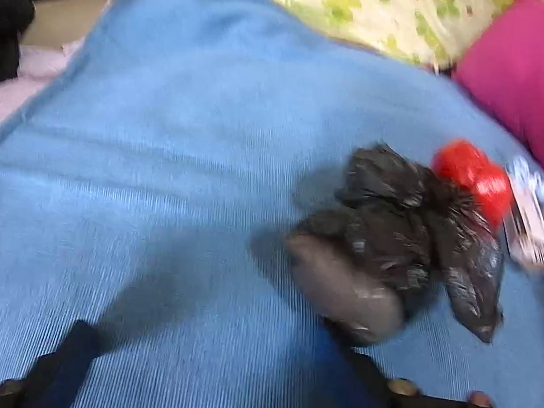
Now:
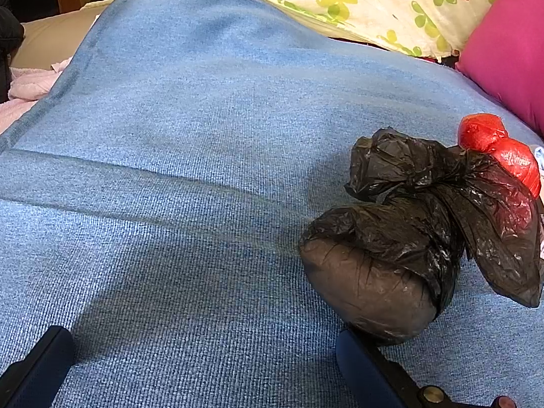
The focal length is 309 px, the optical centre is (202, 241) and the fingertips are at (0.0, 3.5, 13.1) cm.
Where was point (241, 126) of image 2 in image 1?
[248, 119]
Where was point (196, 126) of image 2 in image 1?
[206, 115]
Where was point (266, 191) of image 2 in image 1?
[269, 182]
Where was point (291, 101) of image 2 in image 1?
[293, 99]
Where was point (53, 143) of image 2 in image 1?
[70, 120]
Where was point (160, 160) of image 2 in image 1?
[175, 143]
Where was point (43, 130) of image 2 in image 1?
[59, 108]
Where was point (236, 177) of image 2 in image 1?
[243, 166]
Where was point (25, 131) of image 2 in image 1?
[40, 107]
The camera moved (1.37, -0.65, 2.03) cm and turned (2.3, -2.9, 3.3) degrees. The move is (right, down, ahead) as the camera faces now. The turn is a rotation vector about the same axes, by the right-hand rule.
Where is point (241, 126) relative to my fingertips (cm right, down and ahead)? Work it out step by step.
Same point in image 1: (248, 119)
Lens distortion: small
Corrected for the turn = (248, 119) rotated by (-2.3, 2.9, -3.3) degrees = (257, 129)
Parallax in x = 257 - 241 = 16 px
Pixels from centre = 257 - 202 = 55 px
Depth = (focal length · move right - pixels from centre · move ahead) / parallax = (309 · 1.37 - 55 · 2.03) / 16 = (423.33 - 111.65) / 16 = 311.68 / 16 = 19.5 cm
Right of the camera ≈ 2.6 cm
Down from the camera ≈ -7.6 cm
Offset = (right, down, depth) - fingertips = (2.6, -7.6, 19.5) - (0.0, 3.5, 13.1) = (2.6, -11.1, 6.4) cm
If I closed now, would that point be between the fingertips? no
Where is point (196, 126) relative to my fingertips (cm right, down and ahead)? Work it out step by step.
Same point in image 1: (206, 115)
Lens distortion: small
Corrected for the turn = (206, 115) rotated by (-2.3, 2.9, -3.3) degrees = (215, 129)
Parallax in x = 215 - 196 = 19 px
Pixels from centre = 215 - 202 = 13 px
Depth = (focal length · move right - pixels from centre · move ahead) / parallax = (309 · 1.37 - 13 · 2.03) / 19 = (423.33 - 26.39) / 19 = 396.94 / 19 = 20.9 cm
Right of the camera ≈ -0.5 cm
Down from the camera ≈ -8.1 cm
Offset = (right, down, depth) - fingertips = (-0.5, -8.1, 20.9) - (0.0, 3.5, 13.1) = (-0.5, -11.6, 7.8) cm
If I closed now, would that point be between the fingertips? no
